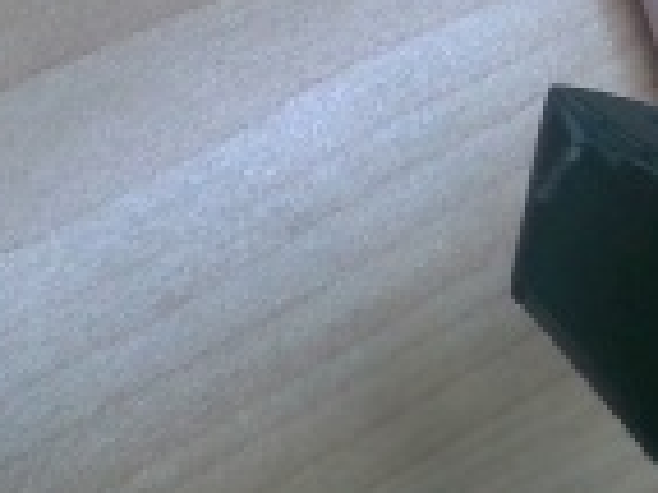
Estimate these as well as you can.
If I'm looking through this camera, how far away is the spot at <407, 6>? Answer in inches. 5.4 in
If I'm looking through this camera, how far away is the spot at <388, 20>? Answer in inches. 5.3 in
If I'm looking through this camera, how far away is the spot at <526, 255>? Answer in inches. 4.2 in
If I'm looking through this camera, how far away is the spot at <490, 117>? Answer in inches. 5.3 in
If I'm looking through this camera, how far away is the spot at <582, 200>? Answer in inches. 3.8 in
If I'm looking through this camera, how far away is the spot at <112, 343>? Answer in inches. 4.5 in
